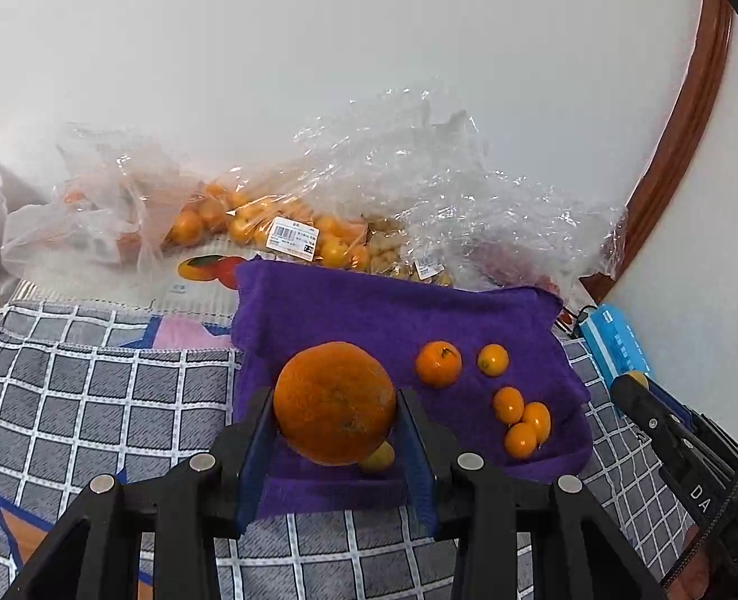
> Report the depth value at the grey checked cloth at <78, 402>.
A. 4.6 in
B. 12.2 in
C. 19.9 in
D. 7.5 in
D.
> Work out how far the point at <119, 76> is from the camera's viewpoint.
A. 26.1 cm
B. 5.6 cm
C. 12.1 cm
A.
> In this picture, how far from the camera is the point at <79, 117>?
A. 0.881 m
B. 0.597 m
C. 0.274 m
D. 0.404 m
C.
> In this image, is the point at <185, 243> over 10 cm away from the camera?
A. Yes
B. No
A.
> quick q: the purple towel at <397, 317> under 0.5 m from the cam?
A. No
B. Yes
B.
